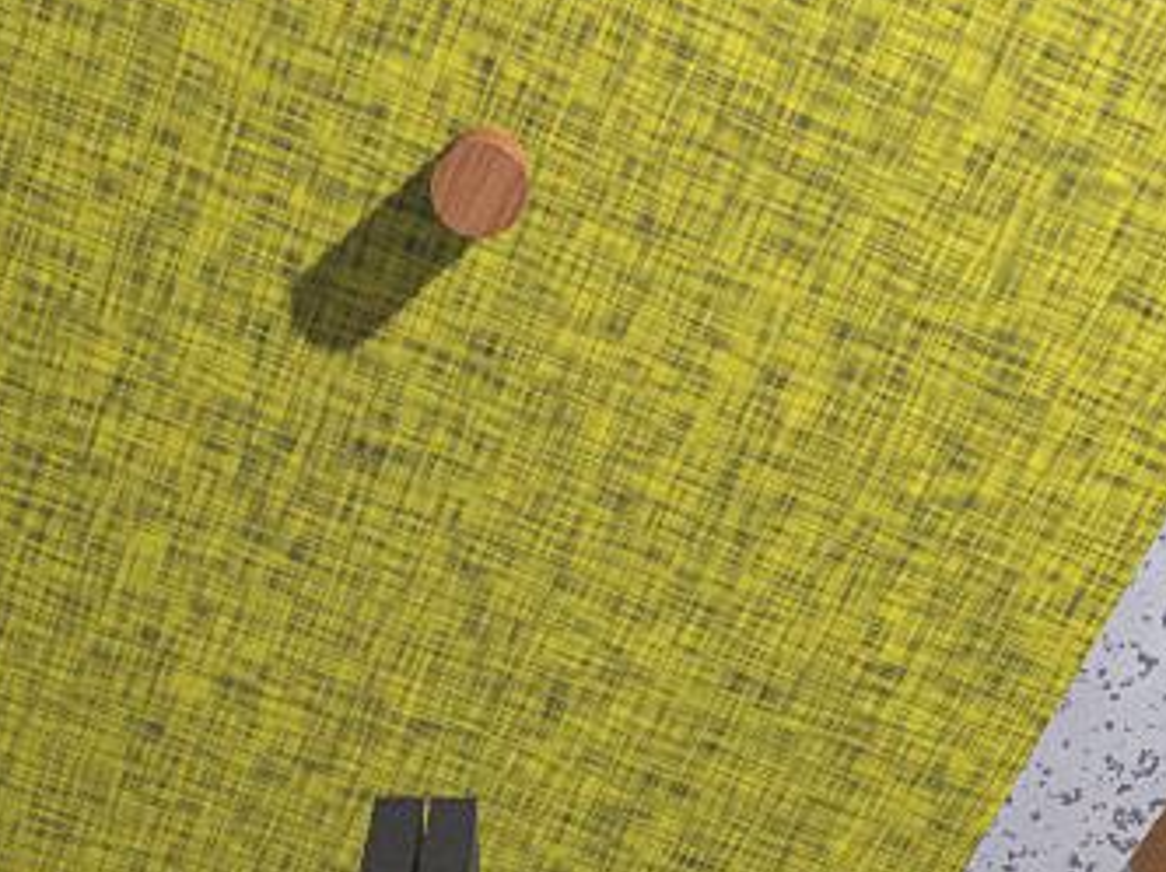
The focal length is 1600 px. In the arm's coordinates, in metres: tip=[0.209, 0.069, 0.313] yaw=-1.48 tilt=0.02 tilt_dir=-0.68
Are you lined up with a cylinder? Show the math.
Cylinder: at (481, 183)
Spot straight below the gripper: (513, 186)
Offset right in the image ≈ -0.008 m
Offset up in the image ≈ 0.001 m
Image right, in the arm's axes = (cos(yaw), sin(yaw)) = (cos(-1.48), sin(-1.48)) = (0.091, -0.996)
Image up, in the arm's axes = (-sin(yaw), cos(yaw)) = (0.996, 0.091)
Move = offset right * image right + offset up * image up = -0.008 * (0.091, -0.996) + 0.001 * (0.996, 0.091) = (0.000, 0.008) m
New position = tip + move = (0.209, 0.069) + (0.000, 0.008) = (0.209, 0.077) m
Length of the move = sqrt(0.000^2 + 0.008^2) = 0.008 m
Lined up (within 0.02 m)? 0.008 < 0.02, so yes
